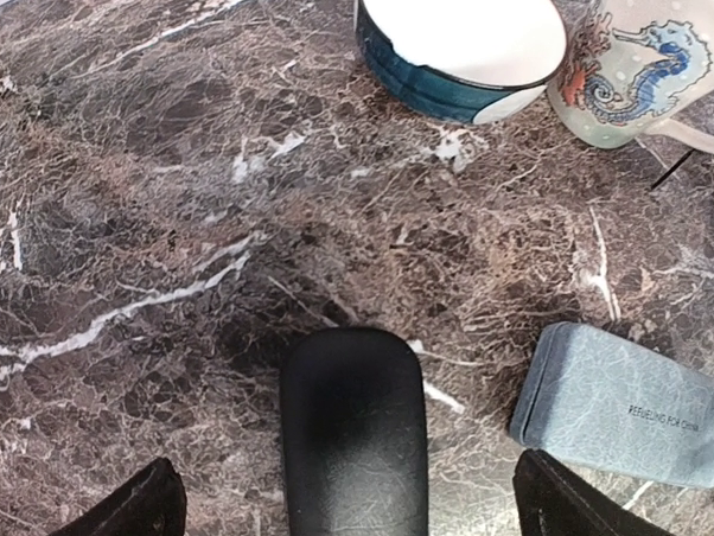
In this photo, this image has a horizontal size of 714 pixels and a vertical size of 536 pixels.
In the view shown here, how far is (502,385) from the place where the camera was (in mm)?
195

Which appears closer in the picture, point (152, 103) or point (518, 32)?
point (518, 32)

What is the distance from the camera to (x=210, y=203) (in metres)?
0.200

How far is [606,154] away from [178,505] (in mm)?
294

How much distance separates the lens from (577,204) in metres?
0.221

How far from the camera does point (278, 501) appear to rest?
0.174m

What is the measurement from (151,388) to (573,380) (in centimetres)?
20.2

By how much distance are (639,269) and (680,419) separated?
97mm

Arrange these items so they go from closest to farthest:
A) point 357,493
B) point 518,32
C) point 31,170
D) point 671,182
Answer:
point 357,493
point 518,32
point 31,170
point 671,182

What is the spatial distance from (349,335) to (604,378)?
0.124 meters

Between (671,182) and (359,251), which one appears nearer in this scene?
(359,251)

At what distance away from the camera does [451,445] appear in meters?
0.187

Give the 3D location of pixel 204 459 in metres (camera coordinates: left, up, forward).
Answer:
(0.074, -0.094, 0.174)

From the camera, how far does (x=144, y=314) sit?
18.6 cm

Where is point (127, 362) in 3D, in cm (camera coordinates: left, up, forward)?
(11.6, -4.8, 18.0)

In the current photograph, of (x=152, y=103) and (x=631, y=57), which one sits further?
(x=152, y=103)

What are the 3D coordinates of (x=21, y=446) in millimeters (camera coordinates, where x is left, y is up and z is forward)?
(191, -103, 161)

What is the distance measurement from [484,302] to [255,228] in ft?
0.403

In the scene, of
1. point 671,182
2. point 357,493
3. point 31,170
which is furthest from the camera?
point 671,182

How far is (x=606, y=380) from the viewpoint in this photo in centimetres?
16.5

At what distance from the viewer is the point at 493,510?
18.1 cm

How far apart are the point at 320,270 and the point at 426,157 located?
0.086 meters

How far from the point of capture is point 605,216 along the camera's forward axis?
222mm
